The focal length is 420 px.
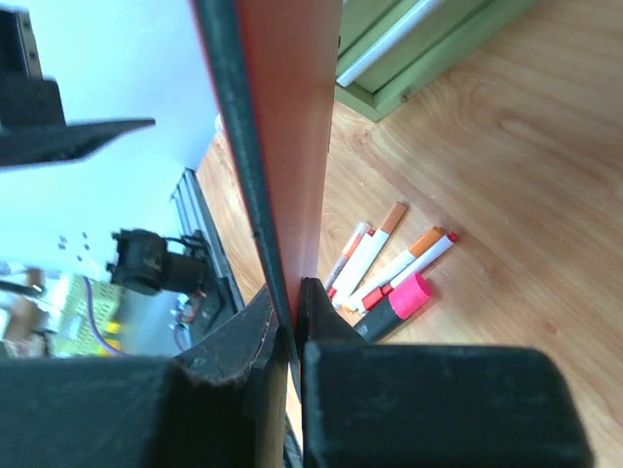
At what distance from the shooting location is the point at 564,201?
284mm

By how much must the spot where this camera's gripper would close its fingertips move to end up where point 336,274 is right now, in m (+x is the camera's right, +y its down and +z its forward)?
(0.031, 0.025, 0.286)

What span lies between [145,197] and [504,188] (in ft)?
2.601

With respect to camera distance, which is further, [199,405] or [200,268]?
[200,268]

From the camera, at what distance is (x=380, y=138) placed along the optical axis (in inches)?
17.60

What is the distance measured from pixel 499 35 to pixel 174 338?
2.126ft

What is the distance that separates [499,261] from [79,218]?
867mm

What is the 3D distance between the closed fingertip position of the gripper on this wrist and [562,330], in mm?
207

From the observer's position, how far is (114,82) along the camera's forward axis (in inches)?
29.85

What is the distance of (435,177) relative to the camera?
1.232ft

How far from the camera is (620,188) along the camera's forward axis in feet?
0.850

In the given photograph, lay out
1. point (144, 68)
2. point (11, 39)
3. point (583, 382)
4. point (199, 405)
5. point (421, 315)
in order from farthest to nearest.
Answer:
point (144, 68) → point (421, 315) → point (11, 39) → point (583, 382) → point (199, 405)

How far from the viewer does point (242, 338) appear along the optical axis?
8.6 centimetres

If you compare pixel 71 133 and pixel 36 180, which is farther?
pixel 36 180

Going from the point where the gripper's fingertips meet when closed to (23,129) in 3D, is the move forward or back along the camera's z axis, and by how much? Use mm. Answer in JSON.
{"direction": "forward", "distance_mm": 104}

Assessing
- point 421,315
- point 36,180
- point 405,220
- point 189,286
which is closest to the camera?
point 421,315

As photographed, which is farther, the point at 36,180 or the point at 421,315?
the point at 36,180

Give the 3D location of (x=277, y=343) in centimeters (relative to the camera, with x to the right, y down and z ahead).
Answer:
(-0.7, 2.3, 8.9)

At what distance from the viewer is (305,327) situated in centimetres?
9.5

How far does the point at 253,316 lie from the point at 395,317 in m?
0.273

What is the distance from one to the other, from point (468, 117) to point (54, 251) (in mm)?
522

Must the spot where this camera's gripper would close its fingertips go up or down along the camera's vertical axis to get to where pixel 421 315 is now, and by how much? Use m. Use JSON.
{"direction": "down", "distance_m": 0.051}

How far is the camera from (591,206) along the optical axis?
0.270m

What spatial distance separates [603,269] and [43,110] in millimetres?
383

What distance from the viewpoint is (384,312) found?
0.362m

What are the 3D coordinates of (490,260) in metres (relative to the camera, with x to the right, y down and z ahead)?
(0.135, 0.020, 0.315)

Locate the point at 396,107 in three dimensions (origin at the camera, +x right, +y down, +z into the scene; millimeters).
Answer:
(90, -132, 438)
